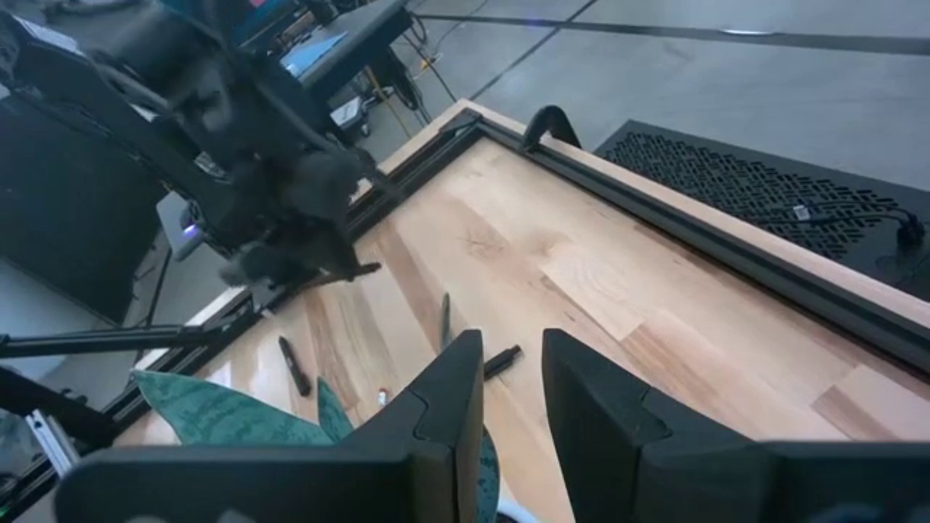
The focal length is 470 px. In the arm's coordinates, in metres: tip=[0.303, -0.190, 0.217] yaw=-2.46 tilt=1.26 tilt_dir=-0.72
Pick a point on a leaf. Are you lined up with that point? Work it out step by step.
Leaf: pixel (214, 416)
Where the gripper would land if lowered vertically: below the image
Offset right in the image ≈ -0.140 m
Offset up in the image ≈ 0.032 m
Image right, in the arm's axes = (cos(yaw), sin(yaw)) = (cos(-2.46), sin(-2.46)) = (-0.777, -0.630)
Image up, in the arm's axes = (-sin(yaw), cos(yaw)) = (0.630, -0.777)
Move = offset right × image right + offset up × image up = -0.140 × (-0.777, -0.630) + 0.032 × (0.630, -0.777) = (0.129, 0.063) m
Goal = tip + move = (0.303, -0.190) + (0.129, 0.063) = (0.432, -0.127) m
Distance to move = √(0.129² + 0.063²) = 0.144 m
Lined up (within 0.02 m)? 0.144 ≥ 0.02, so no
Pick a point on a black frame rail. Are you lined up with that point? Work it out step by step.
Black frame rail: pixel (882, 329)
Where the gripper would land if lowered vertically: below the image
Offset right in the image ≈ 0.147 m
Offset up in the image ≈ 0.108 m
Image right, in the arm's axes = (cos(yaw), sin(yaw)) = (cos(-2.46), sin(-2.46)) = (-0.777, -0.630)
Image up, in the arm's axes = (-sin(yaw), cos(yaw)) = (0.630, -0.777)
Move = offset right × image right + offset up × image up = 0.147 × (-0.777, -0.630) + 0.108 × (0.630, -0.777) = (-0.046, -0.177) m
Goal = tip + move = (0.303, -0.190) + (-0.046, -0.177) = (0.257, -0.367) m
Distance to move = √((-0.046)² + (-0.177)²) = 0.183 m
Lined up (within 0.02 m)? 0.183 ≥ 0.02, so no
